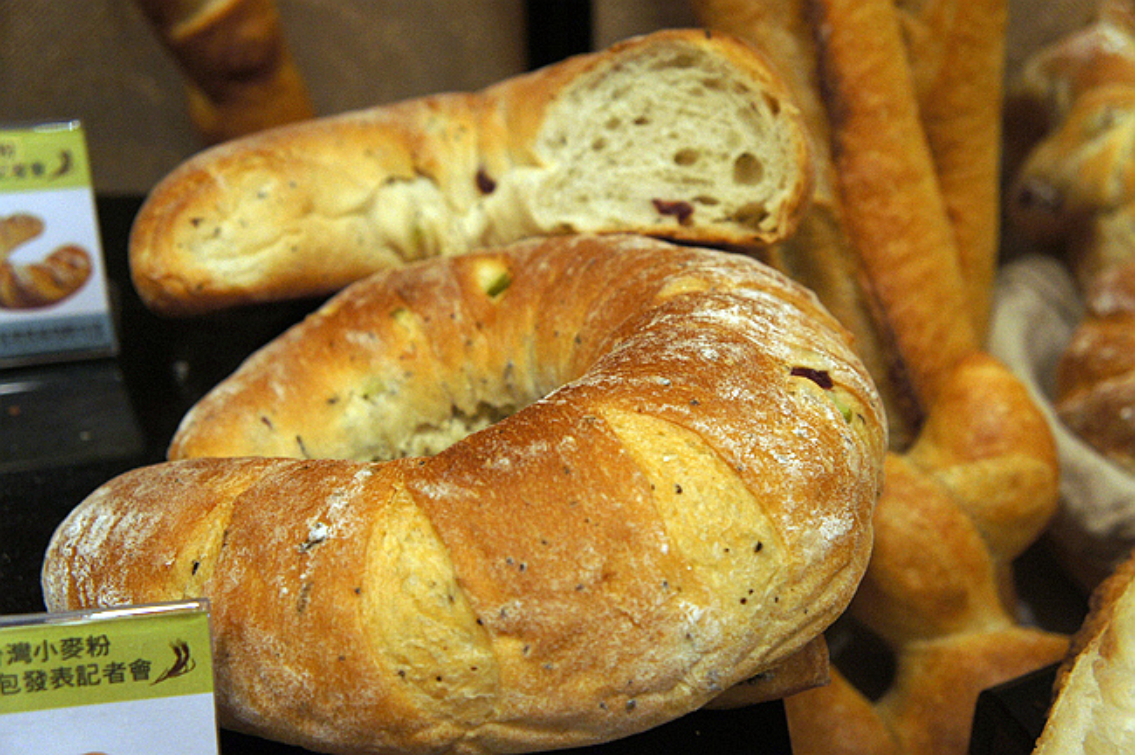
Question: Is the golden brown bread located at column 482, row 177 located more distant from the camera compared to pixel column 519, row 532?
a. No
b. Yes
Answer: b. Yes

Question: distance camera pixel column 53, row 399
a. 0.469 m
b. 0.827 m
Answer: a. 0.469 m

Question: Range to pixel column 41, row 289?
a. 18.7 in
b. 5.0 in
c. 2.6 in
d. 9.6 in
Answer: a. 18.7 in

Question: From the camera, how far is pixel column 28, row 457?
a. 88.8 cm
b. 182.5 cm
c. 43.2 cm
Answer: c. 43.2 cm

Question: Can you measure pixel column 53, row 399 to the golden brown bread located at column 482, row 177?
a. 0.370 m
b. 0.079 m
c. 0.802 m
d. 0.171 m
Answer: d. 0.171 m

